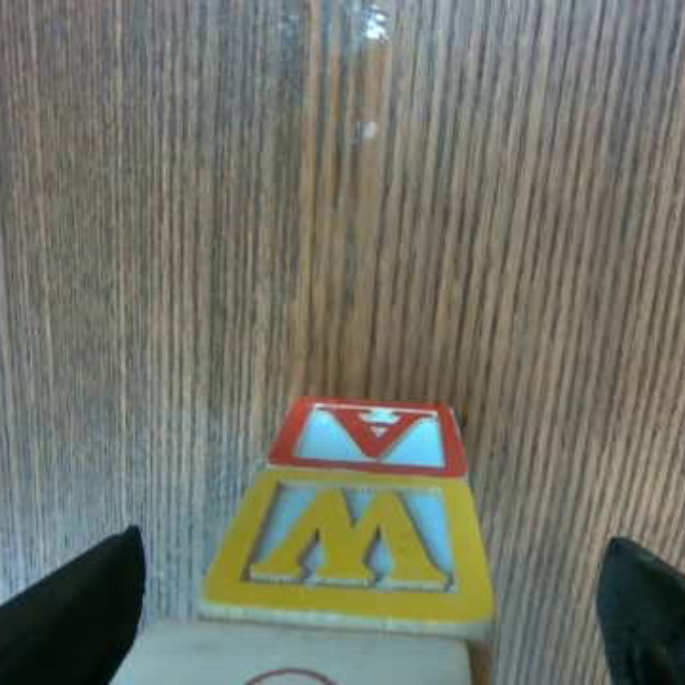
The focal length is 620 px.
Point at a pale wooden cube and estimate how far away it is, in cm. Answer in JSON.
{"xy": [200, 653], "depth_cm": 5.3}
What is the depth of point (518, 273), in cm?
11.0
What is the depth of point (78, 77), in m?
0.106
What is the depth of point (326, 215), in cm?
10.9
